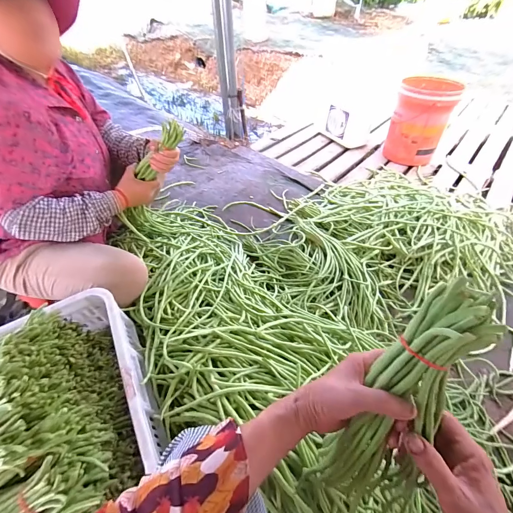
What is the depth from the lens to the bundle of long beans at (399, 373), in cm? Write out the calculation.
Edges: (474, 289), (344, 492)
Actual size across the line of sight ≈ 23.2 cm
Size in the image = √((474 - 344)² + (492 - 289)²) = 241 px
Focal length ≈ 290 px
Depth = focal length × actual size / size in the image = 290 × 23.2 / 241 = 27.9 cm
